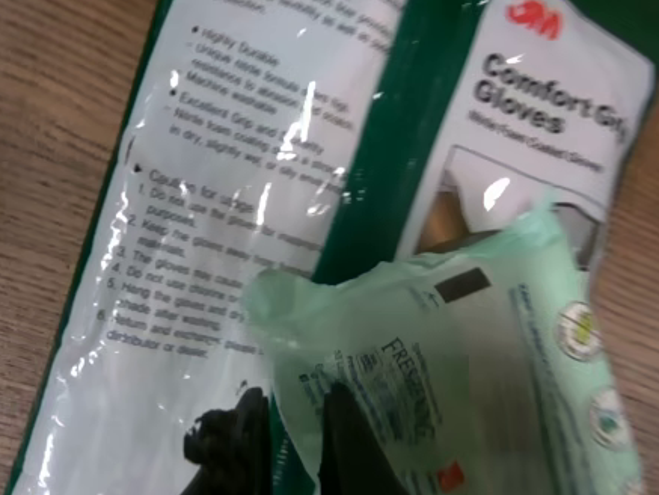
Quick one: depth of the point at (584, 310)? Answer in cm. Reply in plain English.
Answer:
Seen from the camera, the point at (584, 310) lies at a depth of 10.9 cm.
Quick one: depth of the point at (50, 261)? Answer in cm. Reply in plain English.
Answer:
Seen from the camera, the point at (50, 261) lies at a depth of 11.5 cm.
Quick one: depth of the point at (318, 64)? Answer in cm. Reply in plain English.
Answer:
Seen from the camera, the point at (318, 64) lies at a depth of 12.2 cm.
Quick one: depth of the point at (47, 142)? Answer in cm. Reply in plain English.
Answer:
Seen from the camera, the point at (47, 142) lies at a depth of 11.4 cm.
